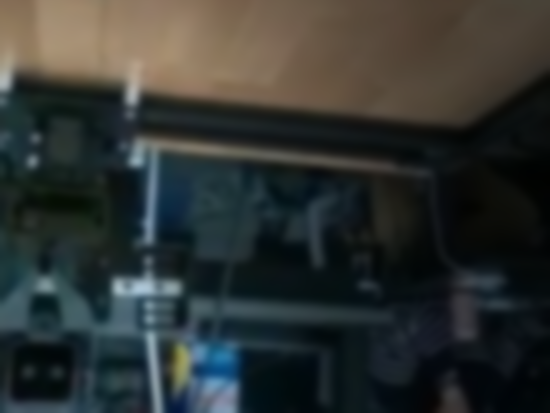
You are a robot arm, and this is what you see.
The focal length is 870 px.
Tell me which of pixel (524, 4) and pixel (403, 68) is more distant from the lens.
The more distant is pixel (403, 68).
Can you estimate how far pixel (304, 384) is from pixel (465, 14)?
Somewhere around 92 cm.
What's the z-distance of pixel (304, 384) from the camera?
140 cm, roughly.
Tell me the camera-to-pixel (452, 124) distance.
81 cm from the camera.
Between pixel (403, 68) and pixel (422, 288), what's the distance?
Around 189 cm.
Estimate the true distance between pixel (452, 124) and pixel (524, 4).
It's about 27 cm.
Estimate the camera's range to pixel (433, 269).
I'd estimate 241 cm.
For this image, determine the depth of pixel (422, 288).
251 cm or so.
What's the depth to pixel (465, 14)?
Approximately 57 cm.
